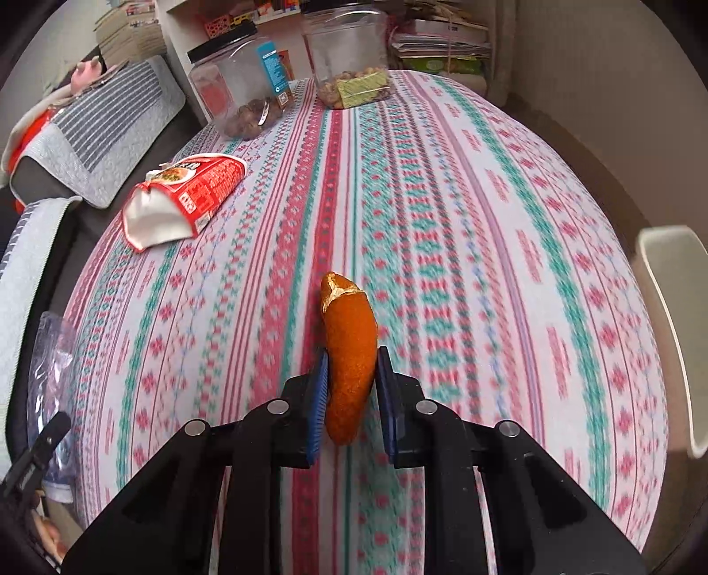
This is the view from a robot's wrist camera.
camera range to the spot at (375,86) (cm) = 28
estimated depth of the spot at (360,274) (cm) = 17
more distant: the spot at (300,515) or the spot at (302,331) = spot at (302,331)
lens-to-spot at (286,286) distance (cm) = 17
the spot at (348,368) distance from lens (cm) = 11
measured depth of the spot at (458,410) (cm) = 12
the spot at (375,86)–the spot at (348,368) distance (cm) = 35
